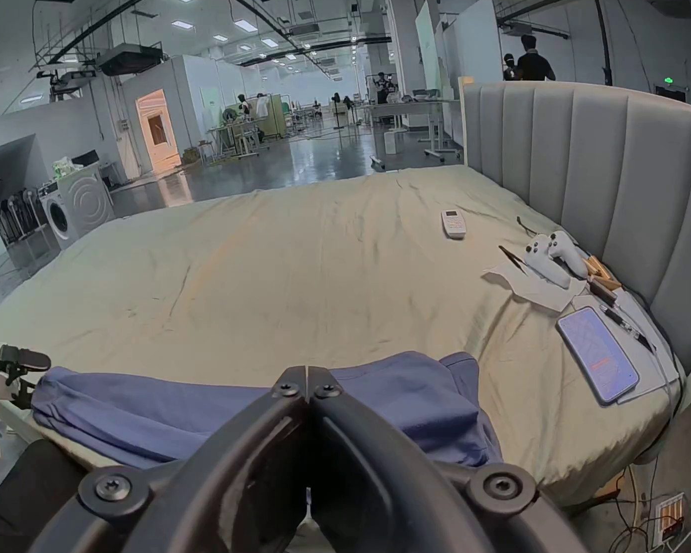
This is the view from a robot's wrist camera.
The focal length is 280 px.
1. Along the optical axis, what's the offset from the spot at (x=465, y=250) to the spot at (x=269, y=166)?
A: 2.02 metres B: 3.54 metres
B: 3.54 metres
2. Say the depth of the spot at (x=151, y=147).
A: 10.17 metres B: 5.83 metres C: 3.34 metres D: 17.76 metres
B: 5.83 metres
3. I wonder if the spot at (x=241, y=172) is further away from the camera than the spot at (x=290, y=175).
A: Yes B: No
A: Yes
